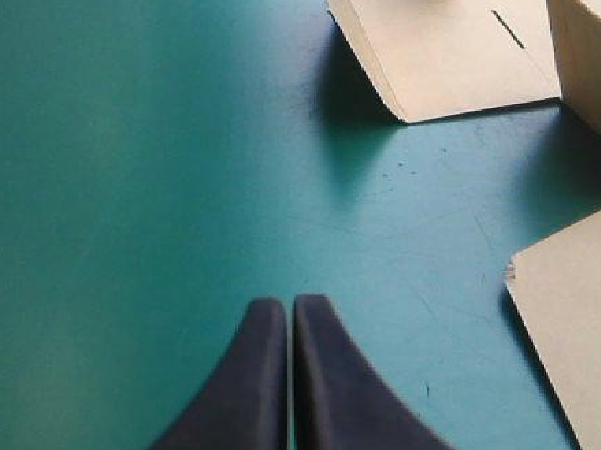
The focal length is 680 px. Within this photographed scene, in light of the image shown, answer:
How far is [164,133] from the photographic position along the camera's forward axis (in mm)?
433

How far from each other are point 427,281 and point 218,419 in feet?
0.882

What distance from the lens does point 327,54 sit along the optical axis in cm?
49.2

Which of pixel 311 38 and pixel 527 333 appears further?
pixel 311 38

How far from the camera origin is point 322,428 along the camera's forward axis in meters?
0.079

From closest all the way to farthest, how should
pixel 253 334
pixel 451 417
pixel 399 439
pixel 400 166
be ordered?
pixel 399 439 → pixel 253 334 → pixel 451 417 → pixel 400 166

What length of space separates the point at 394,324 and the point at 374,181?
0.101 metres

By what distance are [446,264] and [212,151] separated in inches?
6.35

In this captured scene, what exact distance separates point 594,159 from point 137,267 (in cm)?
26.6

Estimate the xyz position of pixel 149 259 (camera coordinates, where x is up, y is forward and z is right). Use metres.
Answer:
(-0.018, 0.357, -0.079)

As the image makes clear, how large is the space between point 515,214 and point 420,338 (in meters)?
0.099

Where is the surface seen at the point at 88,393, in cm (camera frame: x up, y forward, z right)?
(-7.4, 30.3, -9.3)

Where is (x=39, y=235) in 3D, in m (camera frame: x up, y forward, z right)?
(-0.006, 0.372, -0.144)

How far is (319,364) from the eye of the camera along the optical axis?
0.093 meters

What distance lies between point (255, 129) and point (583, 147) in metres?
0.199

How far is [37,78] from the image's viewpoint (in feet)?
1.589

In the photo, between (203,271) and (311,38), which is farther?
(311,38)

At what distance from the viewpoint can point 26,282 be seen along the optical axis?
1.144 ft

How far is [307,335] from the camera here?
101 millimetres

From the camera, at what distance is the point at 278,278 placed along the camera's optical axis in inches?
13.55

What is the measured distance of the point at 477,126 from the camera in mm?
424

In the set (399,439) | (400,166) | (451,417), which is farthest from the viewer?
(400,166)

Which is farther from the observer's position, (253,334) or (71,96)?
(71,96)
